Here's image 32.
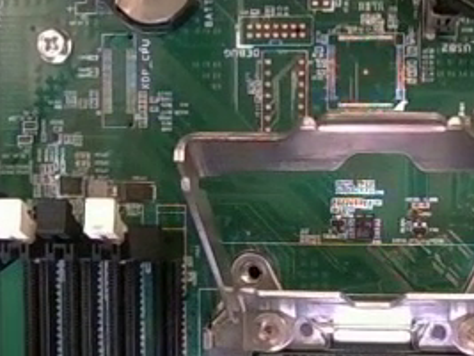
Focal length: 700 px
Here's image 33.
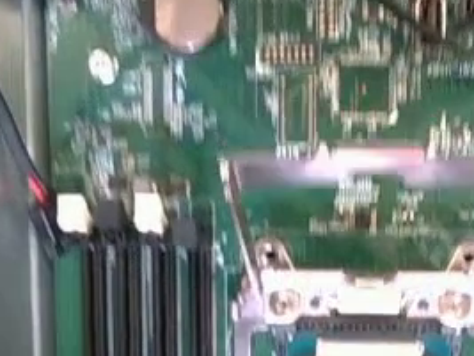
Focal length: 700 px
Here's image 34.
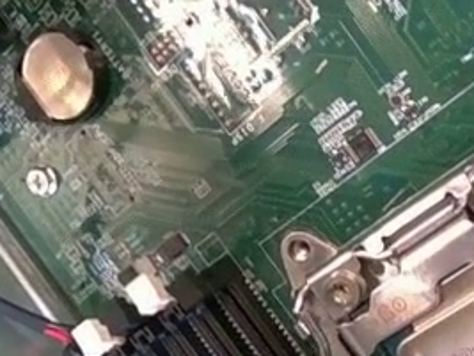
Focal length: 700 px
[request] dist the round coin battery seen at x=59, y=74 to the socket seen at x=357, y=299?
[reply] 88 mm
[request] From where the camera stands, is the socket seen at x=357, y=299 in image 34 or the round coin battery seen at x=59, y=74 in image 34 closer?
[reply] The socket
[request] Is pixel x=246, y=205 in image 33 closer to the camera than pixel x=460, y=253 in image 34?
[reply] Nope
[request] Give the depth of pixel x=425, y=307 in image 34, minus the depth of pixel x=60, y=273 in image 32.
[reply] -24 mm
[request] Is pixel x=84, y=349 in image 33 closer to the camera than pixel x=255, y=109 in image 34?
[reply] Nope
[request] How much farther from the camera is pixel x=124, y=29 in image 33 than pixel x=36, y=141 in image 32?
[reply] 31 mm
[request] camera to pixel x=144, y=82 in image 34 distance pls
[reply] 171 mm
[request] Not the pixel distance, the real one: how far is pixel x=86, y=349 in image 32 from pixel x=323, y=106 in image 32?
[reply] 80 mm
